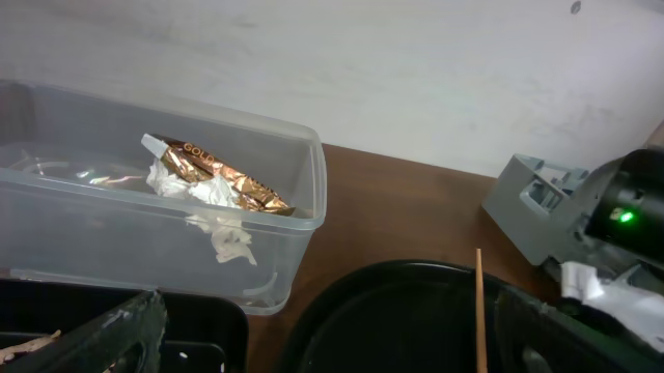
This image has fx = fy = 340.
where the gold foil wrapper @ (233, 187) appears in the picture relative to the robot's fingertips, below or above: Above.
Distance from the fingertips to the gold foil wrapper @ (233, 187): 290 mm.
